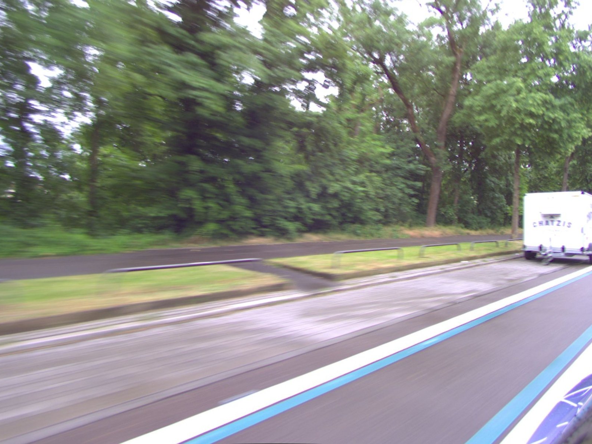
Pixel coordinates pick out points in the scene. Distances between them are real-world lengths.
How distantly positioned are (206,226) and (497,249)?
38.1 feet

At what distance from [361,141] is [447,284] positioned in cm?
1251

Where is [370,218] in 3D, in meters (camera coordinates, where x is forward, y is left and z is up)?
(18.74, -3.73, 0.20)

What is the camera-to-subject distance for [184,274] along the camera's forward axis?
7.46m

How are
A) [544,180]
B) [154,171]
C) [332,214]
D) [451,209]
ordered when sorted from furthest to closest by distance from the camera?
[544,180], [451,209], [332,214], [154,171]

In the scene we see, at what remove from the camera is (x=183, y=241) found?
1263 cm

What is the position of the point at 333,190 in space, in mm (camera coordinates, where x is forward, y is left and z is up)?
(17779, -1788, 1443)

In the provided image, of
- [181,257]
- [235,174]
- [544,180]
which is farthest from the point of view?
[544,180]

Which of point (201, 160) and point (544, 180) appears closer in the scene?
point (201, 160)

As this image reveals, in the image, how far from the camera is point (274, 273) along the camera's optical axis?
7.93 m

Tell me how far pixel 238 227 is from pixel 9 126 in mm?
14845

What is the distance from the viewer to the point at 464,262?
12440 millimetres

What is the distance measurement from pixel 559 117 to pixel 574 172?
1929 cm

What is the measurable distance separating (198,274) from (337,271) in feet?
10.6

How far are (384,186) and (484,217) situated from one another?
1587cm

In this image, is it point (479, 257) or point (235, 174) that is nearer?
point (235, 174)

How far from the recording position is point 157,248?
1133 cm

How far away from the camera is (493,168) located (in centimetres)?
3214

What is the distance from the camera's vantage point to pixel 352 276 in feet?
28.8

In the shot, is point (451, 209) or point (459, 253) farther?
point (451, 209)

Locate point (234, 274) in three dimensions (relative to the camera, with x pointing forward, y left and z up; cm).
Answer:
(751, 128, -104)

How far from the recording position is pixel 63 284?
5.95m

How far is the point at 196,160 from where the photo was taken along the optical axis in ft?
37.5
